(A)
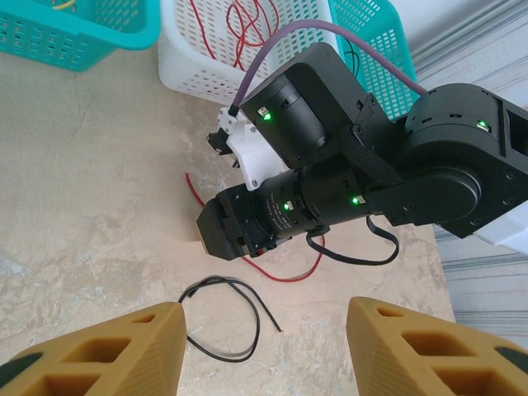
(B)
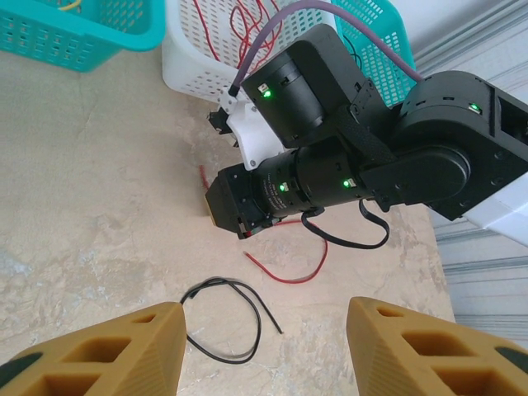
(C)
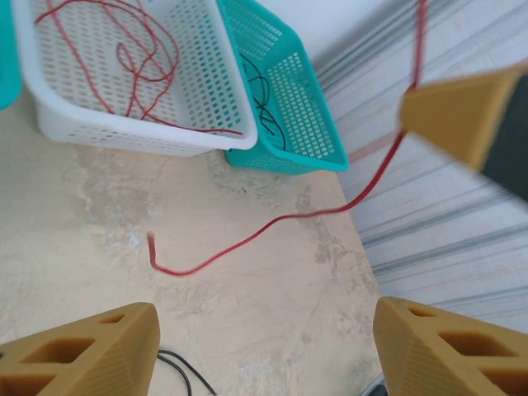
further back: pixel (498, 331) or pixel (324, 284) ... pixel (324, 284)
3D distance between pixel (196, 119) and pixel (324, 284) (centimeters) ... 37
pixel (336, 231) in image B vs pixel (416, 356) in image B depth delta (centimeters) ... 46
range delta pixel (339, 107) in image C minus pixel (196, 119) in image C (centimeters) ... 43
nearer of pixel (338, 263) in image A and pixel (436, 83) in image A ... pixel (338, 263) in image A
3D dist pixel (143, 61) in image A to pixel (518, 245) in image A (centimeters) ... 39
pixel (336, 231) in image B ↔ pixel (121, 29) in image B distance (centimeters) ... 40
